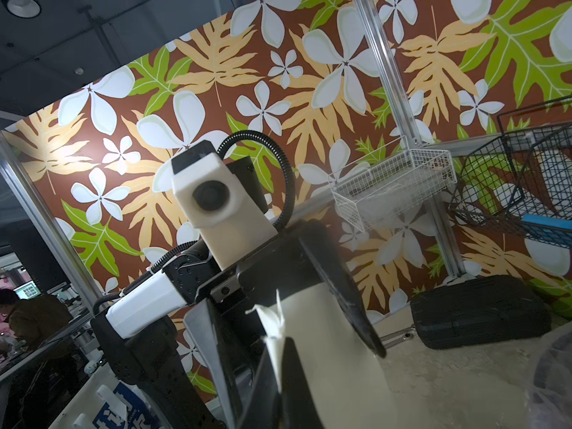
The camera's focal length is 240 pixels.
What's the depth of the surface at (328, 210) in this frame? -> Around 0.746m
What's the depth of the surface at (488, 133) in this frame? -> Around 0.521m
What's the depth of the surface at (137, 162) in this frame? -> Around 0.646m
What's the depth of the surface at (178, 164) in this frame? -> Around 0.143m
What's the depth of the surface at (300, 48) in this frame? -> Around 0.666m
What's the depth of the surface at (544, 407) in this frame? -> Around 0.203m
